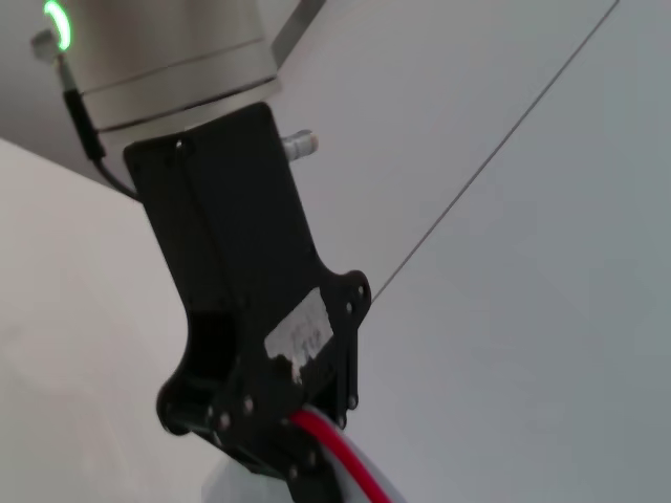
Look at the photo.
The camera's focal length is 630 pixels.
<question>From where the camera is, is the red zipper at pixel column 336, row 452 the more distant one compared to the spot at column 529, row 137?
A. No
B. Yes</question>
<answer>A</answer>
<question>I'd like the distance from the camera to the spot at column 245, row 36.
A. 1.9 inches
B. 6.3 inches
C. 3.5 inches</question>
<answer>B</answer>
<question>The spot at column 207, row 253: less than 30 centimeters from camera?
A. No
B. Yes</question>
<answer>B</answer>
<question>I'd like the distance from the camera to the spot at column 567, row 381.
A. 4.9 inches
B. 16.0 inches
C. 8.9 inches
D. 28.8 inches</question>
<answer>B</answer>
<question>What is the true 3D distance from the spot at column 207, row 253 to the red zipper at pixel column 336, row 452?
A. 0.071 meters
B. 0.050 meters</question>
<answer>A</answer>
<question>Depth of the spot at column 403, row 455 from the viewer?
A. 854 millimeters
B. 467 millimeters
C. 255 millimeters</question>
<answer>B</answer>
